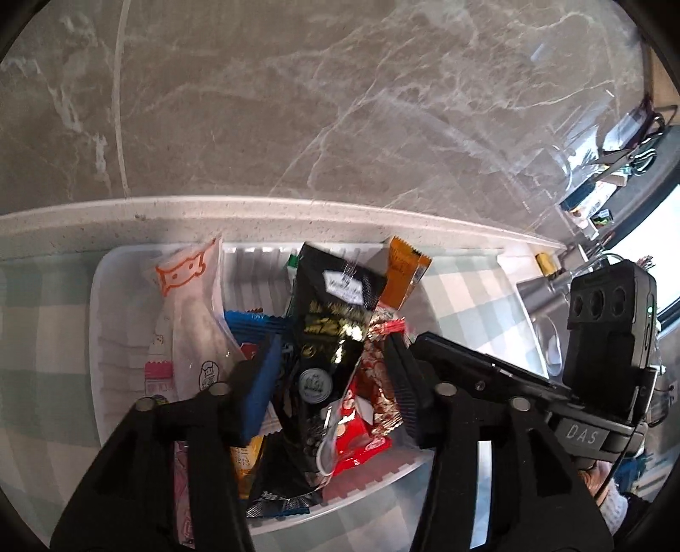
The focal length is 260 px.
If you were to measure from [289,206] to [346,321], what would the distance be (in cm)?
13.2

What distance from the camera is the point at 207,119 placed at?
0.396 feet

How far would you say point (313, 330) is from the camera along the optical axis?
106 millimetres

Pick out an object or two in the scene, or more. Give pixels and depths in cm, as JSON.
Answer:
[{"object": "black snack bag", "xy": [329, 340], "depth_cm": 10.5}]

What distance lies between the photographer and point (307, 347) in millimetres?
104

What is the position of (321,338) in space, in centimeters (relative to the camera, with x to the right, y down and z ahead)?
(-0.5, 2.7, 10.5)

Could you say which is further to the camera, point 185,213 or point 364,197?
point 364,197

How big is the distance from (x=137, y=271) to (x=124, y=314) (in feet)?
0.120

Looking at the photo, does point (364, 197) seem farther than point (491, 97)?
Yes

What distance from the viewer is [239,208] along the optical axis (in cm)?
18.7

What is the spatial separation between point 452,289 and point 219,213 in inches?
12.75

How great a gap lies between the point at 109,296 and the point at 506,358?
19.81 inches

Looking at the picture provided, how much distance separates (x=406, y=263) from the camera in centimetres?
23.8

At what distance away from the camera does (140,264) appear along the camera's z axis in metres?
0.164

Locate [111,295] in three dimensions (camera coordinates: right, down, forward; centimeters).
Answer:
(-16.6, 1.6, 14.3)

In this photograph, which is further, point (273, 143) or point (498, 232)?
point (498, 232)

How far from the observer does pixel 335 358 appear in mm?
103

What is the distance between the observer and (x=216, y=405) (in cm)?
6.7
